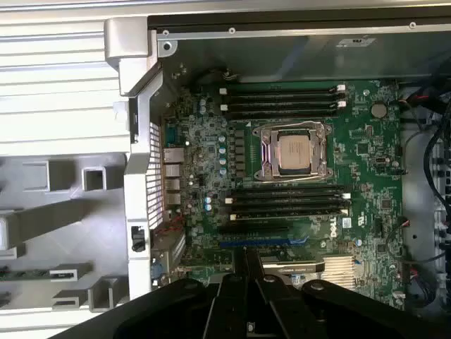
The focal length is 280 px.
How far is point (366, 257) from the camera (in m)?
0.361
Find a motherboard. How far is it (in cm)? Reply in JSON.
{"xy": [287, 169], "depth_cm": 35.5}
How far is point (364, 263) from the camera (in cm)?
36.1
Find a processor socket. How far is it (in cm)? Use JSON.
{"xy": [293, 147], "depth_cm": 35.2}
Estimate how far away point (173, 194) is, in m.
0.345
